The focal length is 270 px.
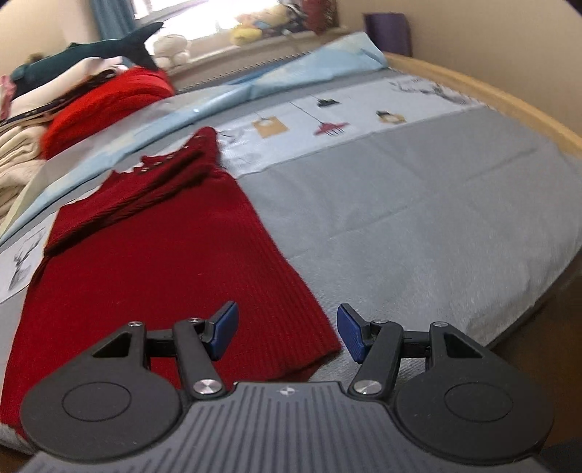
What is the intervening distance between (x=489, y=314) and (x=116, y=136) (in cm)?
110.7

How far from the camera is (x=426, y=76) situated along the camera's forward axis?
0.66m

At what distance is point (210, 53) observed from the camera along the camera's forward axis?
1.18 meters

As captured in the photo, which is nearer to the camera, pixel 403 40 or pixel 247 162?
pixel 247 162

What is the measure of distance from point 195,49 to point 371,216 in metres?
1.54

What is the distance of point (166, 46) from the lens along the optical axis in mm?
1061

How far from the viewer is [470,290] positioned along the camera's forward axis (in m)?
0.22

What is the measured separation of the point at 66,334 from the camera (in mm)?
275

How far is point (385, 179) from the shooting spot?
361 mm

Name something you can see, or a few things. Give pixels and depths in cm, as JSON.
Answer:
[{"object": "red knit dress", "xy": [152, 262], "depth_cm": 33.5}, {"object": "grey bed", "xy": [418, 218], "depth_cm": 29.9}]

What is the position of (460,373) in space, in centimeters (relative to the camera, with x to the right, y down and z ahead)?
(4.5, 3.4, 5.5)

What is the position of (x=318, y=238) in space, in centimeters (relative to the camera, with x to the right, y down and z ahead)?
(3.5, -0.8, 31.0)

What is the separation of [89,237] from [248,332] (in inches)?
15.78

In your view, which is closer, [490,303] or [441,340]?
[441,340]

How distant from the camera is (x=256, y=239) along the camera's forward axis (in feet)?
1.03

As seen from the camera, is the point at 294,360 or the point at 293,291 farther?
the point at 293,291

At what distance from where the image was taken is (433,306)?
21.9 cm

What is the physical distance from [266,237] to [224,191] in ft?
0.43
